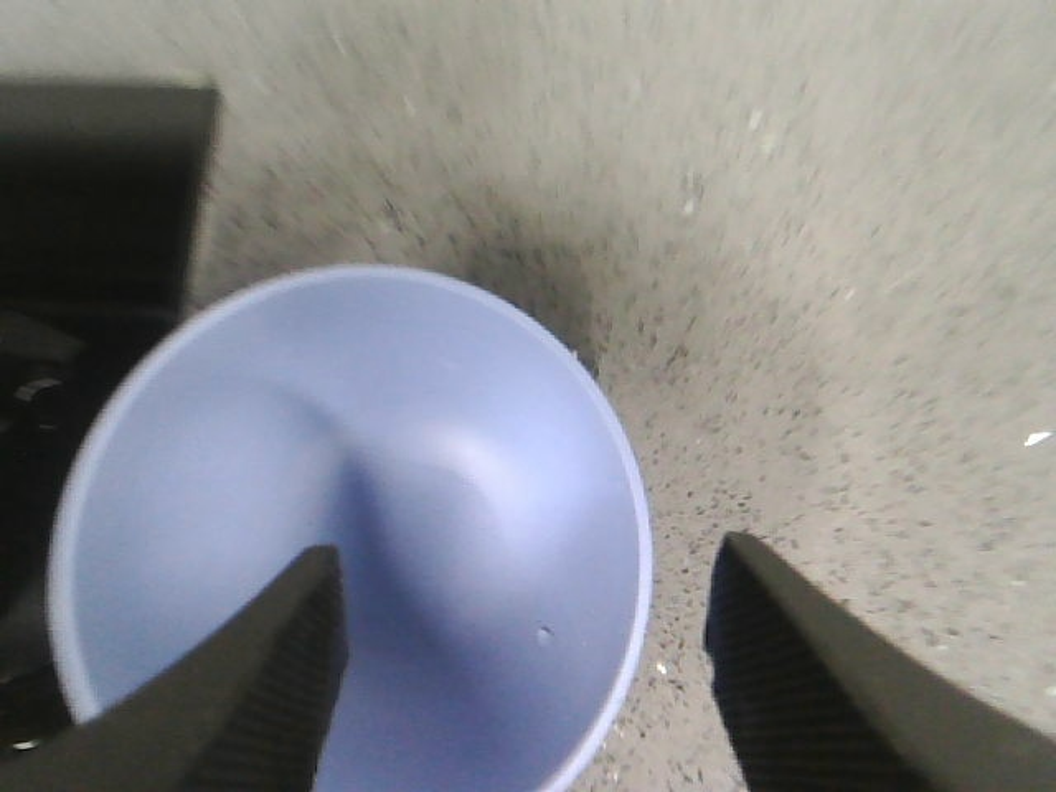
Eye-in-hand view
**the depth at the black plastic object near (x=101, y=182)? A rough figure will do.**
Roughly 31 centimetres.

